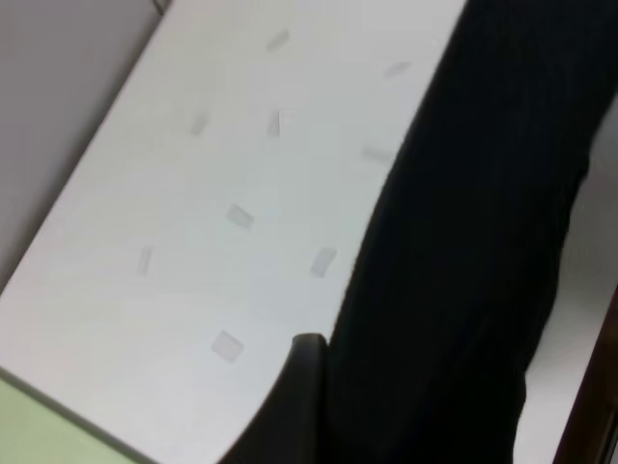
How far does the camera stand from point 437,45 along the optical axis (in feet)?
1.938

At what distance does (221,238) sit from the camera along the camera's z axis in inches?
23.18

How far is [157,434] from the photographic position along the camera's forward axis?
544 millimetres

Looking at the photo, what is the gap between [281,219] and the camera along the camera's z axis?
57.9 cm

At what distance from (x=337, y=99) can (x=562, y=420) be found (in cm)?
35.6

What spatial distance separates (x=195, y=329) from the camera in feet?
1.860

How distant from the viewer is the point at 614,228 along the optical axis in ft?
1.633

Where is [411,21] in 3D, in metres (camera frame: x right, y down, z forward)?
(0.107, -0.213, 0.608)

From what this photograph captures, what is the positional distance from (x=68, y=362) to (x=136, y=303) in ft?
0.286

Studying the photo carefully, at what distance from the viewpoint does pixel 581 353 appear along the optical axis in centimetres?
48.0

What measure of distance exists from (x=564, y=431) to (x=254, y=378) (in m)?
0.262

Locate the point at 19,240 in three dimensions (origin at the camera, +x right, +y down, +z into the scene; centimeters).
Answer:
(-31.5, 1.2, 64.9)

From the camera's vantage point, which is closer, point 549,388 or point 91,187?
point 549,388

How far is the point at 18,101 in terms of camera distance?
0.604m

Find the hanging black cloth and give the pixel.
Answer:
[464,243]

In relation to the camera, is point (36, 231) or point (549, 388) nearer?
point (549, 388)

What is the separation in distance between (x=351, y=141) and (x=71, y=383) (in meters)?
0.361
